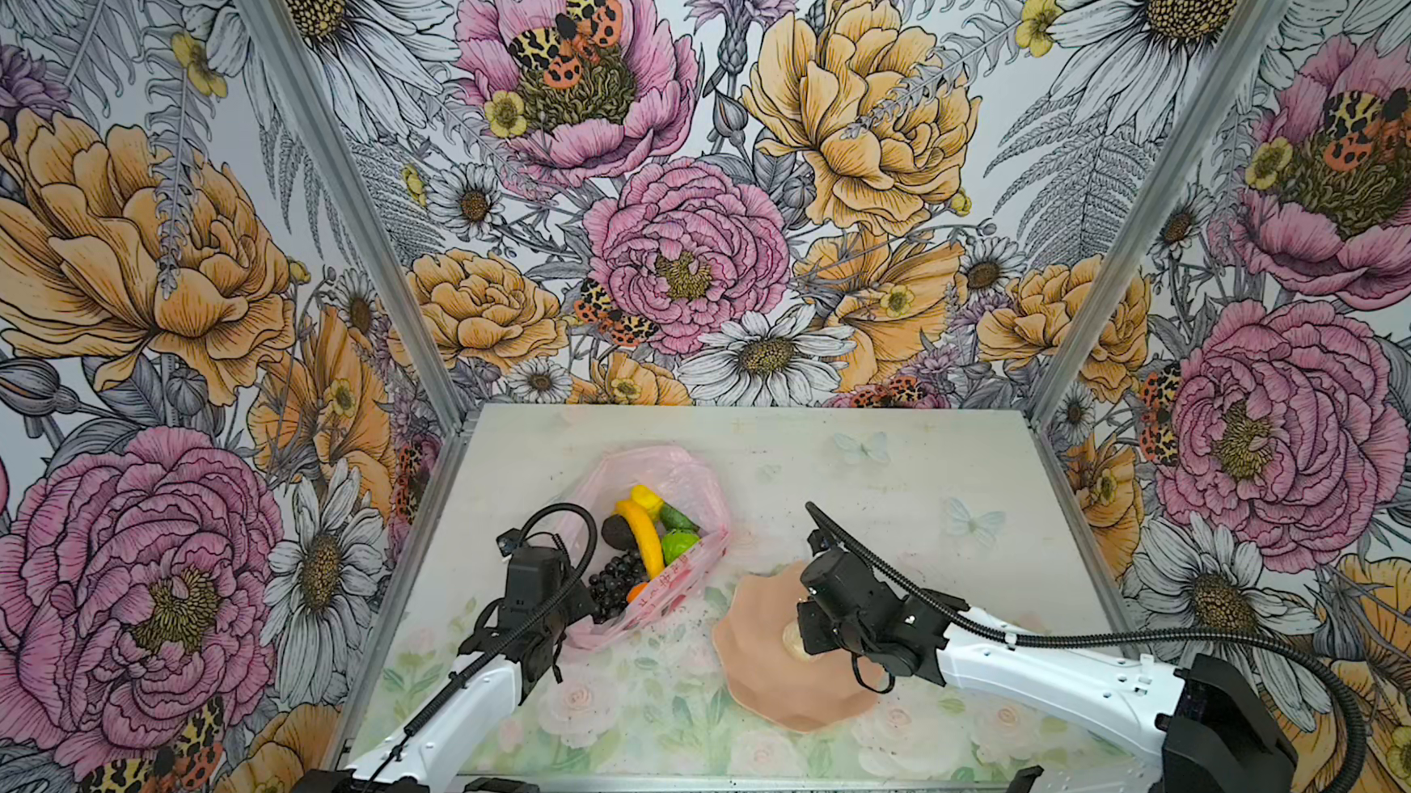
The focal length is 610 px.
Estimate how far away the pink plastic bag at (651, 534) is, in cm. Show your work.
Real size ≈ 29.4 cm
Endpoints: (643, 624), (659, 445)
Apparent size = √((659 − 643)² + (624 − 445)²) = 180 px
Distance = focal length × real size ÷ apparent size = 610 × 29.4 ÷ 180 = 99.6 cm
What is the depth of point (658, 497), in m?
1.020
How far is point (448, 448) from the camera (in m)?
1.249
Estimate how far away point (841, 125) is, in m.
0.869
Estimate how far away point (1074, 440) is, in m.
1.170
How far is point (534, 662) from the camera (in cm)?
63.6
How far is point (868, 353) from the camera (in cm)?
117.0
